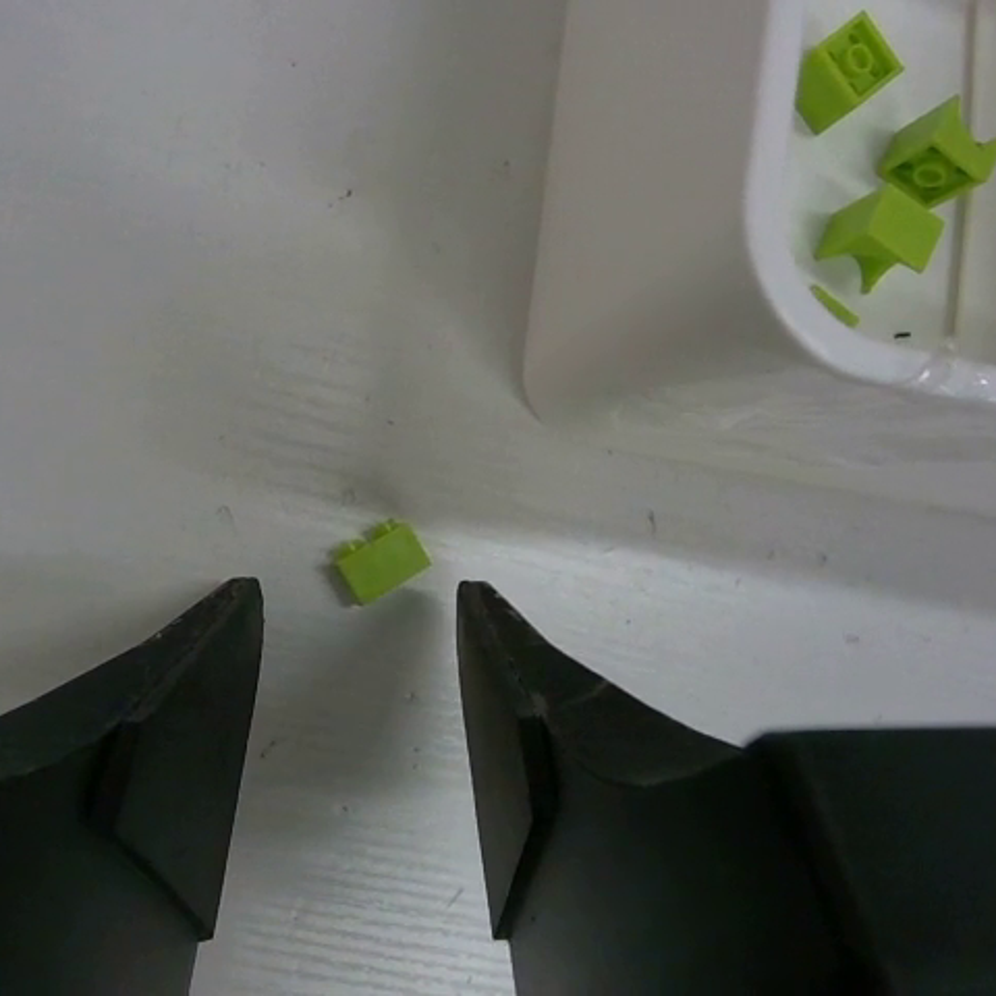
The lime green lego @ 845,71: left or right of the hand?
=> right
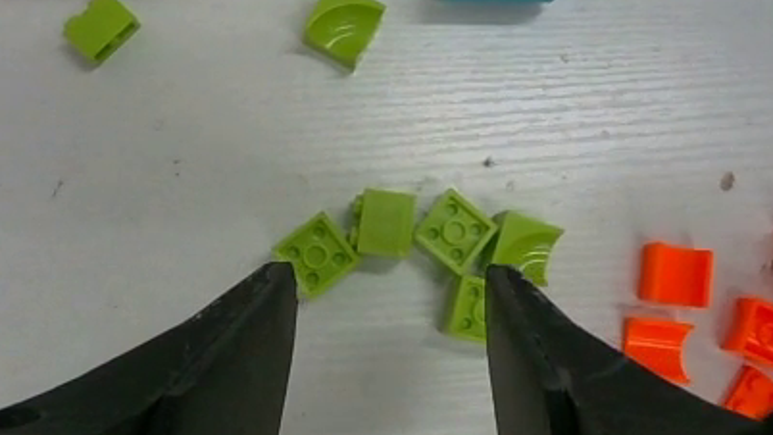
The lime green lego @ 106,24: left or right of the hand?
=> left
